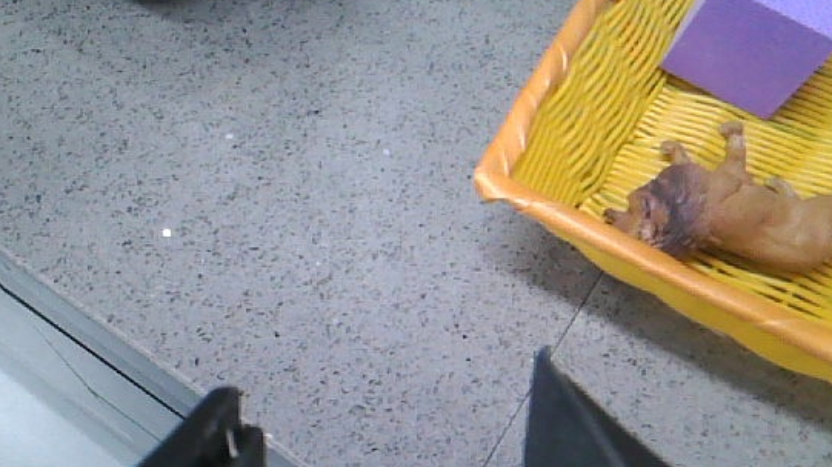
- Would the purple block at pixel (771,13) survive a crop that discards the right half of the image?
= no
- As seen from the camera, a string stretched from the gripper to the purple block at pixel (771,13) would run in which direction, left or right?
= right
